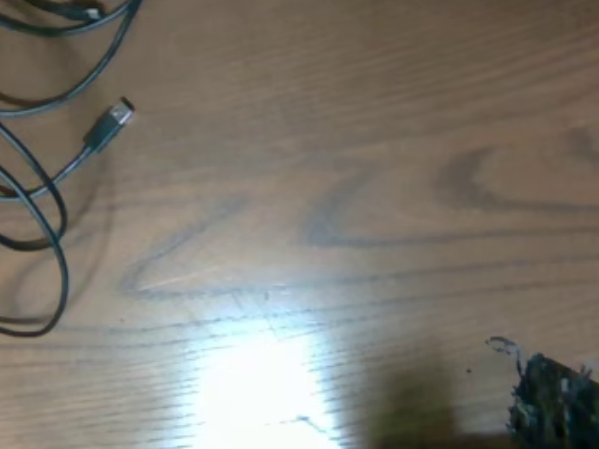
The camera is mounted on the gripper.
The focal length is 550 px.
1. how far ahead of the gripper tips is the small plug located at (x=116, y=116) along its axis
A rough figure will do. Tell me briefly.
Roughly 30 cm ahead of the tips.
2. is the small plug located at (x=116, y=116) left of the jaws
(yes/no)
yes
